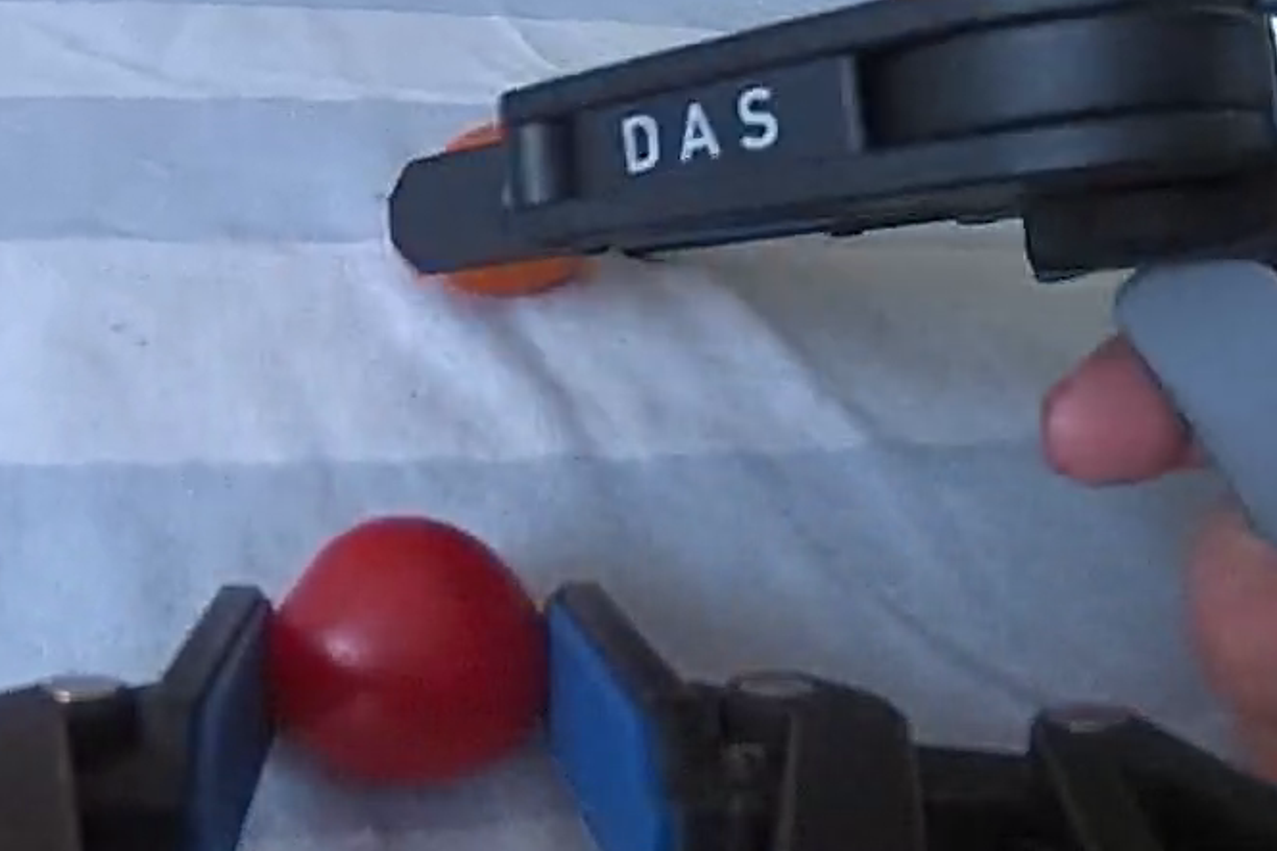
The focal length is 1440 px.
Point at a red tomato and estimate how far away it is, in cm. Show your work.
Location: (409, 646)
Endpoints: (406, 517), (406, 782)
Span in the image = 782 - 517 = 265 px
True span ≈ 2.8 cm
Distance = focal length * true span / span in the image = 1440 * 2.8 / 265 = 15.2 cm
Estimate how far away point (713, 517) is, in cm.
20.2
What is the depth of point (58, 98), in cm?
29.0
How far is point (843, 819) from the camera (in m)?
0.08
